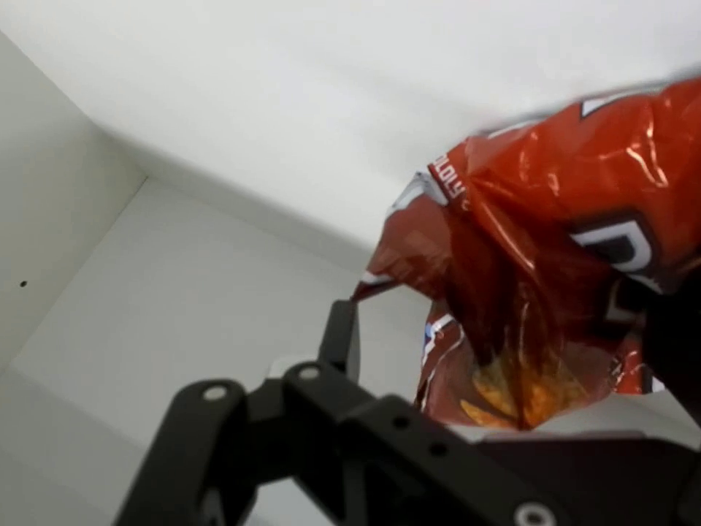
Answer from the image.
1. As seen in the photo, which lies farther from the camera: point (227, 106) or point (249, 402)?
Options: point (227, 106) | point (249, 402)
point (227, 106)
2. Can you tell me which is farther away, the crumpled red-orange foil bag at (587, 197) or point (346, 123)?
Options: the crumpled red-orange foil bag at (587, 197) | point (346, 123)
point (346, 123)
